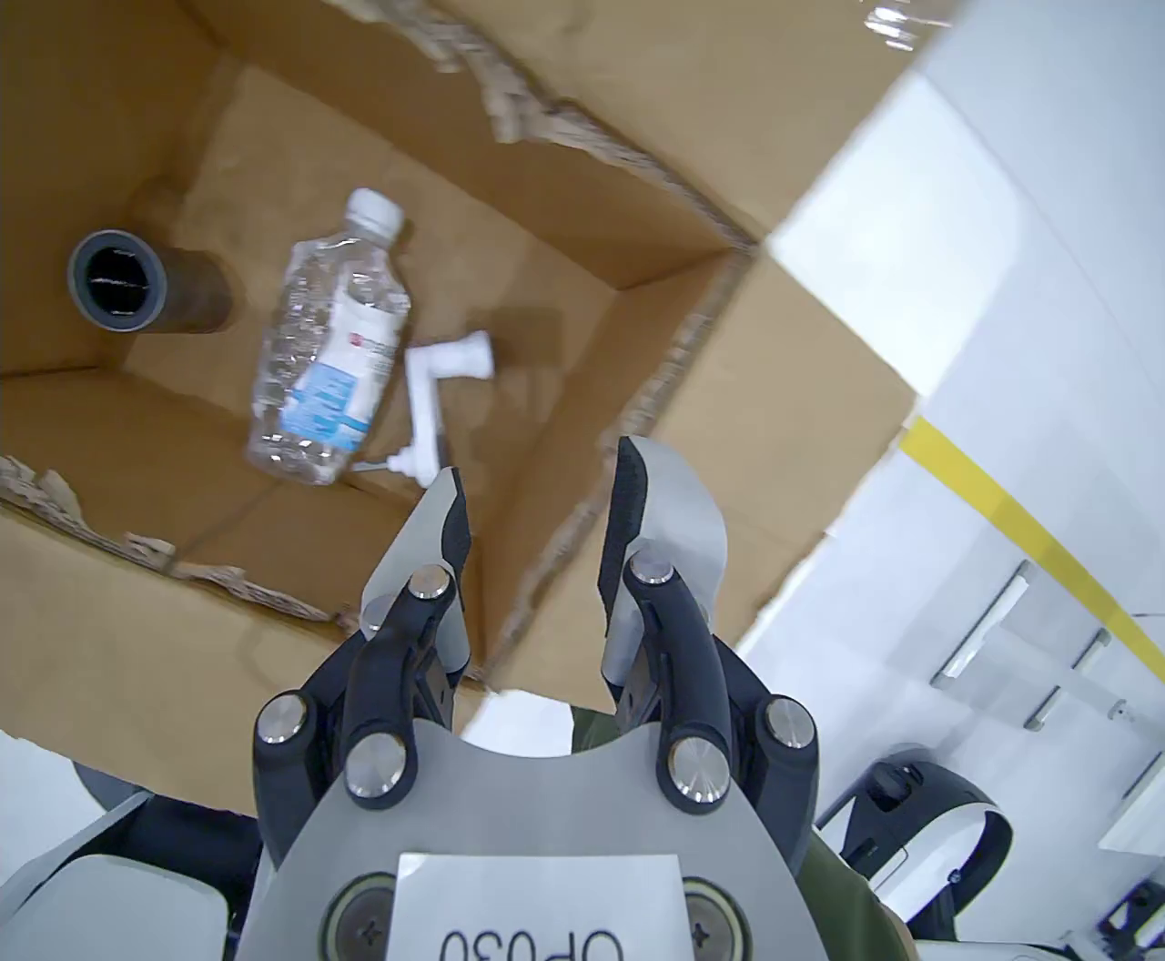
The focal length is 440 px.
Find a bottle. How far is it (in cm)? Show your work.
Pixel: (329, 345)
Edges: (288, 475), (379, 194)
Size in pixels = sqrt((379 - 288)^2 + (475 - 194)^2) = 295 px
Actual size: about 18.0 cm
Depth = focal length * actual size / size in pixels = 440 * 18.0 / 295 = 26.8 cm
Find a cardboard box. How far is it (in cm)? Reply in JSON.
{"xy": [224, 128], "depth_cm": 25.0}
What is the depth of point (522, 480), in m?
0.316
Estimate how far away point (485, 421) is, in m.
0.325
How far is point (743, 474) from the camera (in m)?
0.198
